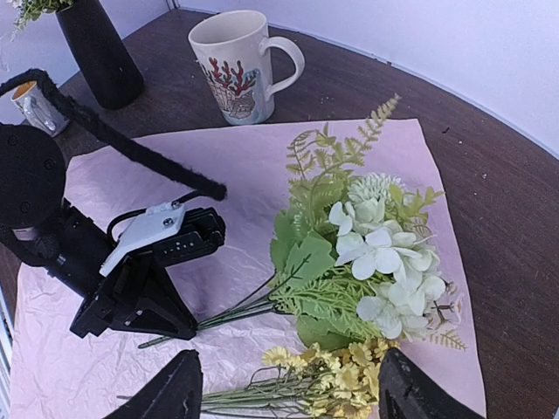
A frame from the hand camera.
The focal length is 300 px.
Decreasing the gripper's distance from the pink paper at (66, 375) requires a lateral move to the left.
The position of the pink paper at (66, 375), relative to the cream mug at (231, 44) in the camera's left/right, up/down and forward/back directions, is 7.7 inches to the left, 14.3 inches down and 1.4 inches back.
